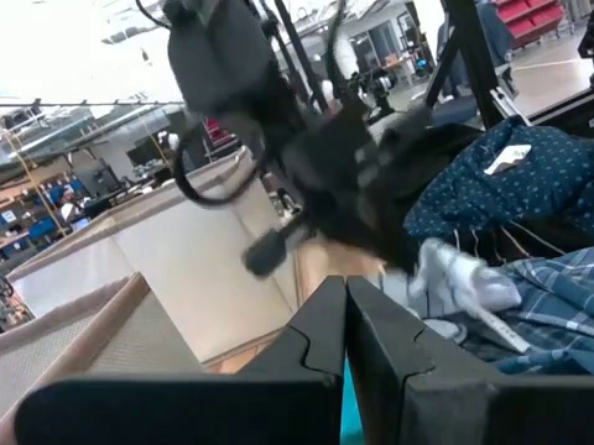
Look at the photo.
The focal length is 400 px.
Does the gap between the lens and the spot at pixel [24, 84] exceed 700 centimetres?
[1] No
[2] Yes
1

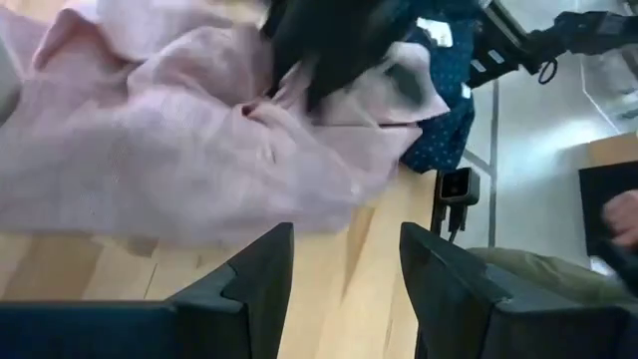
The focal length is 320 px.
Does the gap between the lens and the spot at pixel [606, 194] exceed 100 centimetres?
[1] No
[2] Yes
2

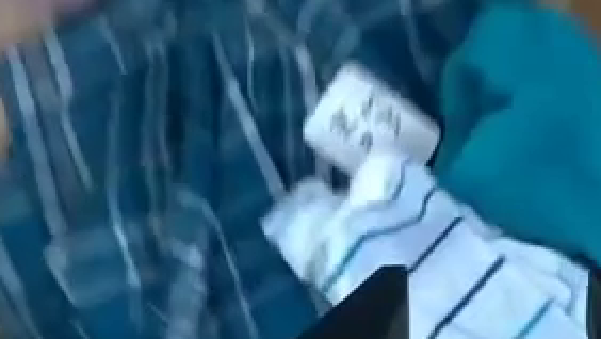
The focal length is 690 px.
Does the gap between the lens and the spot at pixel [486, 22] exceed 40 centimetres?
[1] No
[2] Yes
1

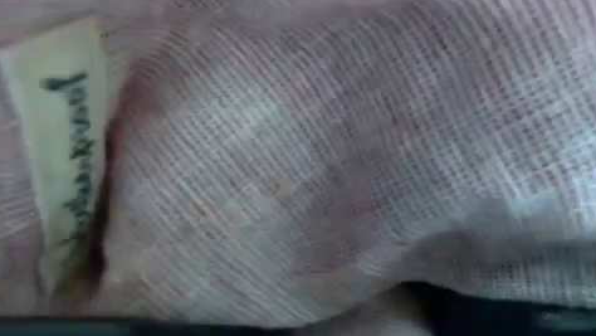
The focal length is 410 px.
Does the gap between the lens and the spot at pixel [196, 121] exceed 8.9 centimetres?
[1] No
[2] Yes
1

